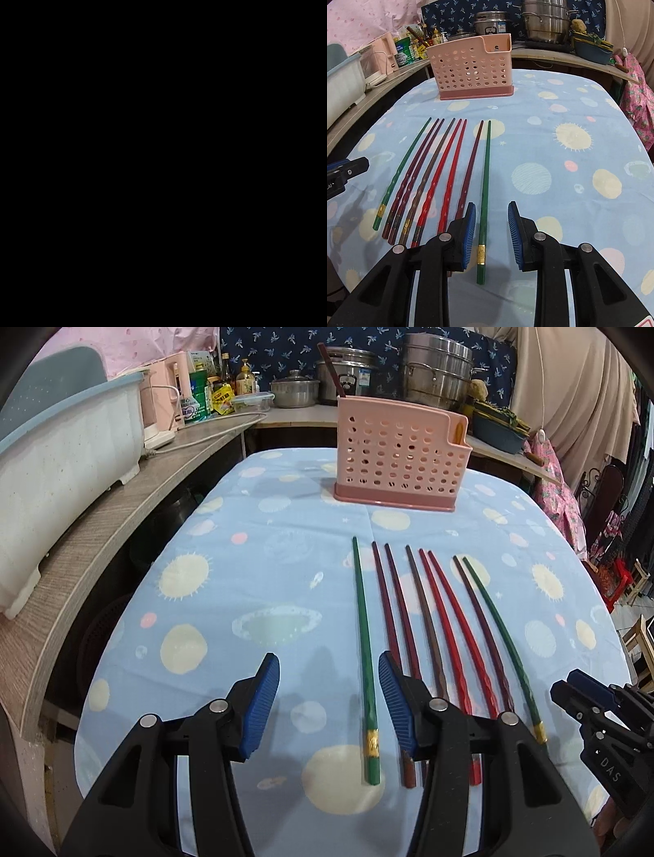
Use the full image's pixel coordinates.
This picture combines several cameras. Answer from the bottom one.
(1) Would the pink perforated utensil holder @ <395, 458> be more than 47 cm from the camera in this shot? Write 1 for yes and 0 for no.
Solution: 0
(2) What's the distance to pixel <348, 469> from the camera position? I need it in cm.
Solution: I'd estimate 30.4 cm.
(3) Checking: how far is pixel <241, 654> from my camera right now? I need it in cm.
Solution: I'd estimate 18.6 cm.
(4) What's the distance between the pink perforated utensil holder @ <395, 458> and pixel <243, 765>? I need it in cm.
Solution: Around 35.1 cm.
